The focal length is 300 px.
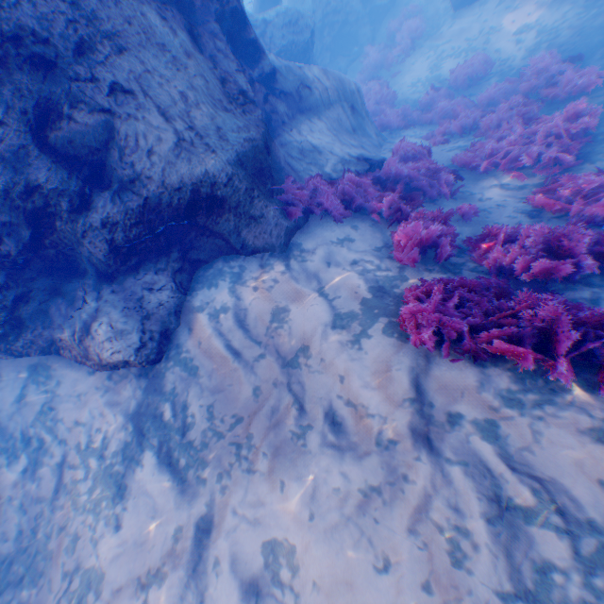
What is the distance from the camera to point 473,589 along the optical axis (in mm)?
2338

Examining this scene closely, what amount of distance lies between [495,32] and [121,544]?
17472 mm

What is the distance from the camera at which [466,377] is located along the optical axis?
331 cm

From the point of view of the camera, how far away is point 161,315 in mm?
5289

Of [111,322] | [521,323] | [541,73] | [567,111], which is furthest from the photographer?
[541,73]

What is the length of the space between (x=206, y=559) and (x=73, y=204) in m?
4.93

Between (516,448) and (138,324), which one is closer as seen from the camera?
(516,448)

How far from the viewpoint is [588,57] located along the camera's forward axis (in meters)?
8.27

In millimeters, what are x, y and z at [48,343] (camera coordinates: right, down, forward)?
(-4471, 724, 5328)

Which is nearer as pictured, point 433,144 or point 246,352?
point 246,352

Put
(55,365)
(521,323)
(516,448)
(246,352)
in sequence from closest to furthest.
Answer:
(516,448)
(521,323)
(246,352)
(55,365)

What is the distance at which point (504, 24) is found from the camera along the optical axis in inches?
428

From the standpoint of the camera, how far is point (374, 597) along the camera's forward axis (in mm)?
2535

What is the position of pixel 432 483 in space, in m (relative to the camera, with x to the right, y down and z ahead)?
(1.23, 1.70, 2.83)

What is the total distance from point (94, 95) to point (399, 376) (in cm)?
554

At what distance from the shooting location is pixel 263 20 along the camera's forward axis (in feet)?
37.2

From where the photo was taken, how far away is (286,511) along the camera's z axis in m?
3.20

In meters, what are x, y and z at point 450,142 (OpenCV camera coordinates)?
(4.24, -4.54, 8.62)

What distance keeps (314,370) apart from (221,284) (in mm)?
2535

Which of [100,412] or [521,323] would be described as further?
[100,412]

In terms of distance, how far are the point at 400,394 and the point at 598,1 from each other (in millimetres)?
13544

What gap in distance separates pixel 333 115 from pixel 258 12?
38.5 ft

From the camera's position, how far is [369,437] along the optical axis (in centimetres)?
329
